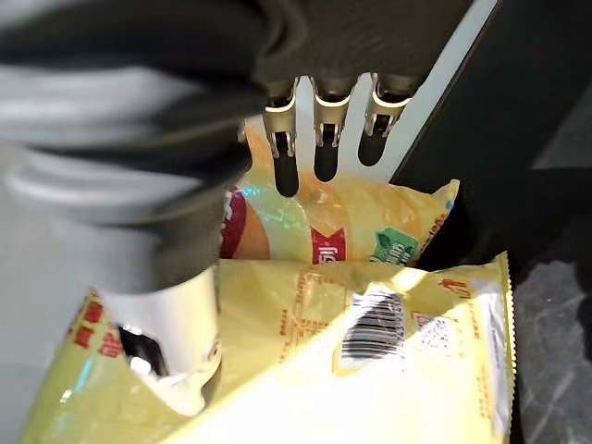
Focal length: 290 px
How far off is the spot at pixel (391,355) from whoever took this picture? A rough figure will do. Maybe 15 cm.
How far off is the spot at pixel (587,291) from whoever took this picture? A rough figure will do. Maybe 13 cm.
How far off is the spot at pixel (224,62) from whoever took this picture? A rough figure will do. Maybe 5 cm.
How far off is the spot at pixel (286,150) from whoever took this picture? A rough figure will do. Maybe 17 cm.
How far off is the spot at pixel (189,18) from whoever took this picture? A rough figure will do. Maybe 4 cm.
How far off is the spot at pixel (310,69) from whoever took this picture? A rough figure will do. Maybe 7 cm.
